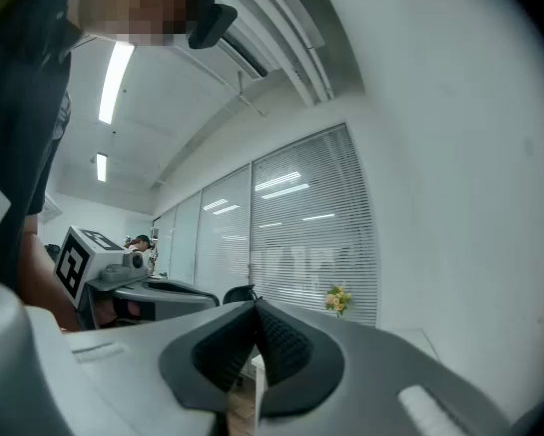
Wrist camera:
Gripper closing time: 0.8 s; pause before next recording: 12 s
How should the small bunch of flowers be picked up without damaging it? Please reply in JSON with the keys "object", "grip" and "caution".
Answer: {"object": "bunch of flowers", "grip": "hold gently from below, near the stems", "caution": "avoid squeezing the blooms"}
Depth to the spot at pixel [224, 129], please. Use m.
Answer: 2.46
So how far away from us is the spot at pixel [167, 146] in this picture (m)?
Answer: 2.71
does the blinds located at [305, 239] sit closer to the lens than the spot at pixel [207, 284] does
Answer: Yes.
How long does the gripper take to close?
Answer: The gripper takes 0.8 s to close.
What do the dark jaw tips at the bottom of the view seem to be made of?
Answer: They seem to be made of black rubber or soft plastic.
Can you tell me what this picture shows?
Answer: It shows a white-walled office-like room with blinds over large glass panels, seen past a gripper's dark jaws, with a person close by on the left and a hand-held device bearing black-and-white markers.
